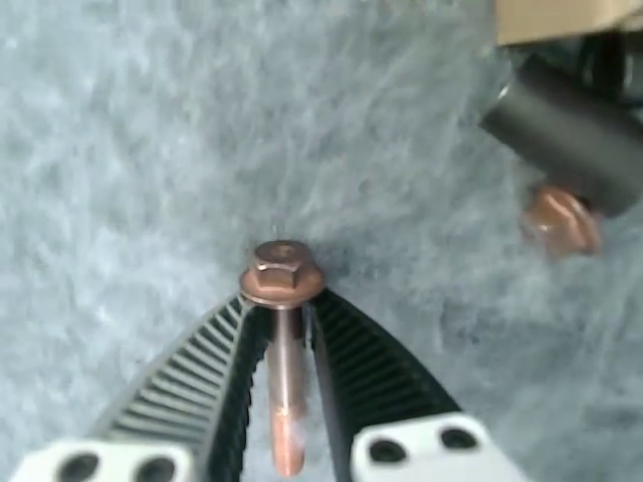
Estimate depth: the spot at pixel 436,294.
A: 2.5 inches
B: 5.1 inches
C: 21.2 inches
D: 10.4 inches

B: 5.1 inches

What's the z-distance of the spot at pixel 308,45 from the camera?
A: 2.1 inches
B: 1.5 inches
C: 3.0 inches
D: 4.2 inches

D: 4.2 inches

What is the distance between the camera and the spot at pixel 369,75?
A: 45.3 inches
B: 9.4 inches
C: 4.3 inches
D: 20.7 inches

C: 4.3 inches

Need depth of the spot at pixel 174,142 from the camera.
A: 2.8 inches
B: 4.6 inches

B: 4.6 inches

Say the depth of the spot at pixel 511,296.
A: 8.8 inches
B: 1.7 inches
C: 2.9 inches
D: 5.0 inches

D: 5.0 inches

